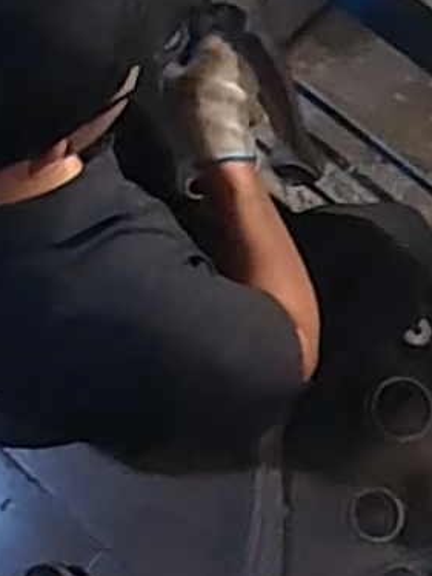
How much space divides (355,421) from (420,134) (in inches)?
18.34

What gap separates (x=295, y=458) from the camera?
130.7 centimetres

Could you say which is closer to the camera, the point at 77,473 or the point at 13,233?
the point at 13,233

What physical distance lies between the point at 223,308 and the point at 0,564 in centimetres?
72.6

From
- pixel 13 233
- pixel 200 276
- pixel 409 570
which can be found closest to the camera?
pixel 13 233

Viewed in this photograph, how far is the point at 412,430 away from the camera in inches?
50.34

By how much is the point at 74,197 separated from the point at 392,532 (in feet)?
2.365

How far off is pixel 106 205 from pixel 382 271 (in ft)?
1.976

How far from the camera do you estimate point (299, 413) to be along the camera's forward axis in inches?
51.04

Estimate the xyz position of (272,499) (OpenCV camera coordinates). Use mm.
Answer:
(78, 286, 1313)

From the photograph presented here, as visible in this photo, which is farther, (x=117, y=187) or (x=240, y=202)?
(x=240, y=202)

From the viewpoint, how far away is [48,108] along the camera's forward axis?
560 millimetres

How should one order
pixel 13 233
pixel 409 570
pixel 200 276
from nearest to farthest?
pixel 13 233 → pixel 200 276 → pixel 409 570

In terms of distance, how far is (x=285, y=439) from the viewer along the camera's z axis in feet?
4.276

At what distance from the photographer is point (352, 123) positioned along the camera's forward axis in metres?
1.398

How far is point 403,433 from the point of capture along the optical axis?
4.201 feet

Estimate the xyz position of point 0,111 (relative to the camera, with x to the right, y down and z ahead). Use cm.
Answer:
(-12.6, -10.3, 55.1)

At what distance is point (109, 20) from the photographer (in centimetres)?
53.8

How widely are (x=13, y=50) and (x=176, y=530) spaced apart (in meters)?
0.933

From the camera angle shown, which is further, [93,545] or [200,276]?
[93,545]

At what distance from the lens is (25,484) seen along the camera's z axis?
1339 millimetres

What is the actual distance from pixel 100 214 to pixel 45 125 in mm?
165

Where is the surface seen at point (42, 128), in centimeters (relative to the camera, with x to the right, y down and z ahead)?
(-10.5, -9.6, 56.7)
